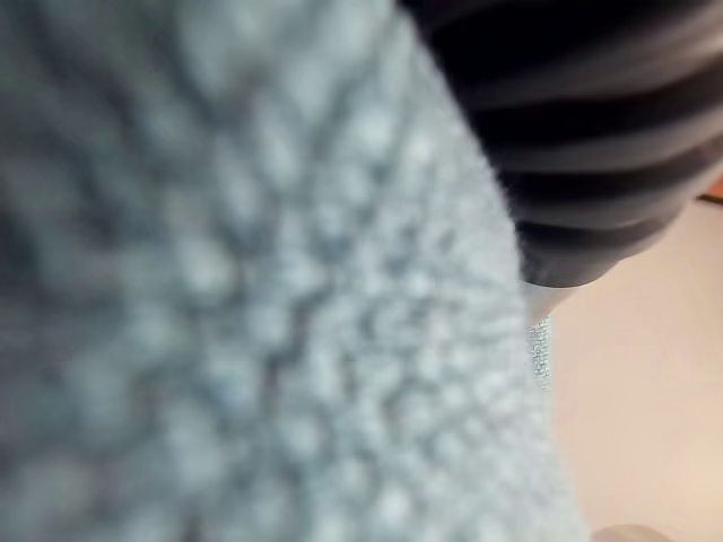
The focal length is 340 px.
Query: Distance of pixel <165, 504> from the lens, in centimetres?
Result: roughly 4 cm
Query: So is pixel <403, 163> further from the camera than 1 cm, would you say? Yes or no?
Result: yes
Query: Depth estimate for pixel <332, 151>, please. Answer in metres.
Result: roughly 0.03 m
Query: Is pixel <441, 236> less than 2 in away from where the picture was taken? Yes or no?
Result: yes
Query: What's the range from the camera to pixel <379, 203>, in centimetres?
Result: roughly 3 cm
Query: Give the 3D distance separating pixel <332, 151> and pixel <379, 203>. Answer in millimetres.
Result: roughly 6 mm
